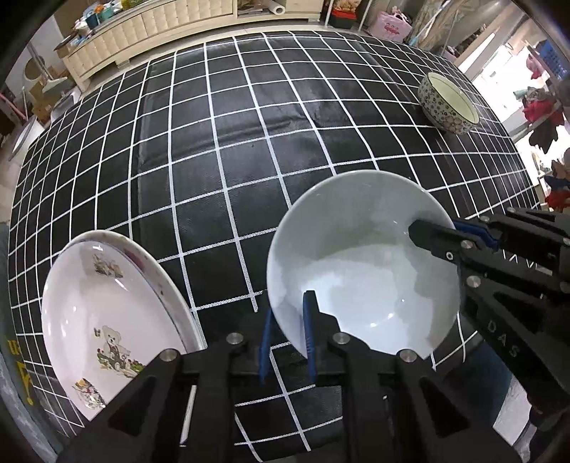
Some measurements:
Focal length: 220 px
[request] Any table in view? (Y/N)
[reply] Y
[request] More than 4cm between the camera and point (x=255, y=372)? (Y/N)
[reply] Y
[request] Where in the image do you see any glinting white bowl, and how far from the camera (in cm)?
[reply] (x=360, y=260), 14.2cm
